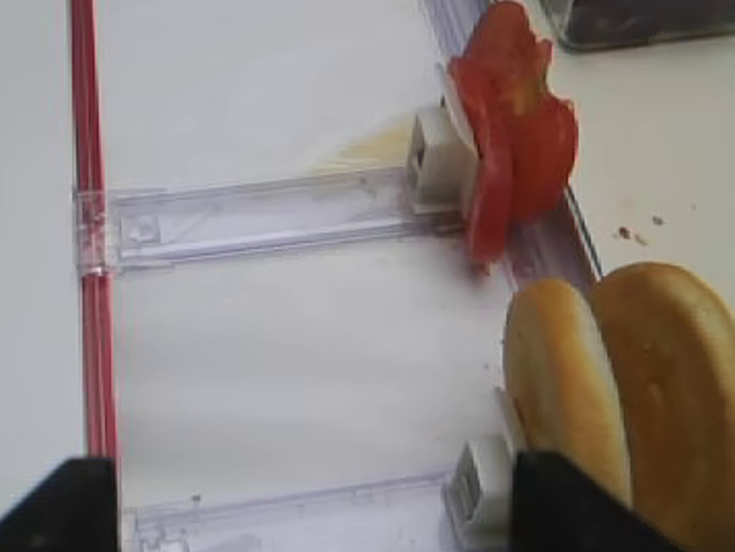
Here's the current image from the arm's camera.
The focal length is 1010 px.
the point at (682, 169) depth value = 42.9 cm
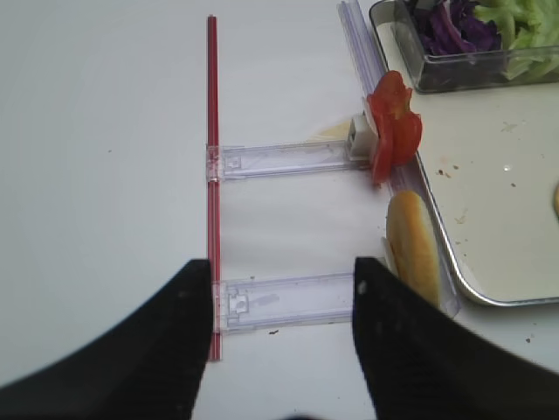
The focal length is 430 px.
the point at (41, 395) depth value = 5.7 cm
